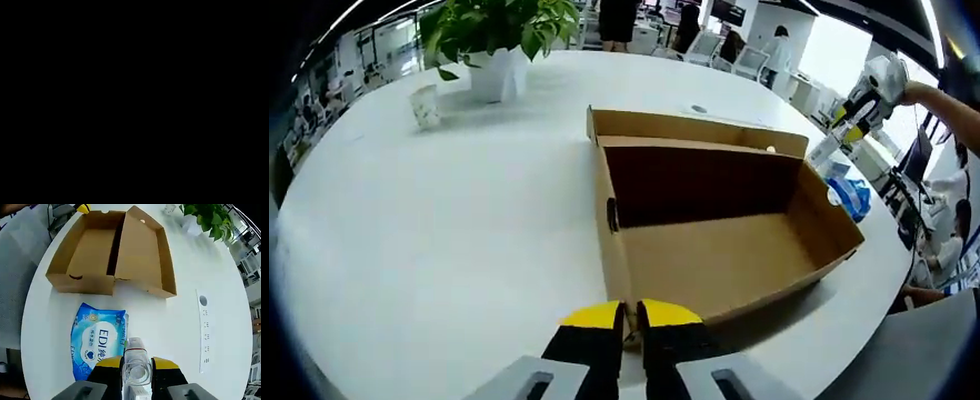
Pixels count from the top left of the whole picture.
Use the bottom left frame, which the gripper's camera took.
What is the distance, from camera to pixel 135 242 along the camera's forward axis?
263mm

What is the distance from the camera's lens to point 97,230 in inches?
13.62

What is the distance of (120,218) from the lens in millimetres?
310

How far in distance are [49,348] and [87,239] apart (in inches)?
14.22

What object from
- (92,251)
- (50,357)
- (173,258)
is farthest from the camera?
(173,258)

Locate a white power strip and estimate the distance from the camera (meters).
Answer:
[205,328], 0.297 meters

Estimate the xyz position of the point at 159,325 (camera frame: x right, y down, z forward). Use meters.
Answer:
(0.076, 0.062, 0.275)

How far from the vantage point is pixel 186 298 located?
1.044 feet

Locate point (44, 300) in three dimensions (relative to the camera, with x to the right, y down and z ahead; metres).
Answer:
(-0.243, -0.006, 0.238)

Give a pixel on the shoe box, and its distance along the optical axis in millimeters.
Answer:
(108,255), 312 millimeters

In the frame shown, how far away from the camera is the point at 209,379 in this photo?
0.240 meters

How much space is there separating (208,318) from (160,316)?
0.641ft

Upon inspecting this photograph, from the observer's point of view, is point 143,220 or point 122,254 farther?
point 143,220

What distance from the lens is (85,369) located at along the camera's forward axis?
18.4 centimetres

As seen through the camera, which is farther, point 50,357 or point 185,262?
point 185,262

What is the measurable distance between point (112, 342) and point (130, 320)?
0.246ft

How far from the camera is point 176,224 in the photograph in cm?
48.3

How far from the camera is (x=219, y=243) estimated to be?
0.585 meters

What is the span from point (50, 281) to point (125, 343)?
214mm
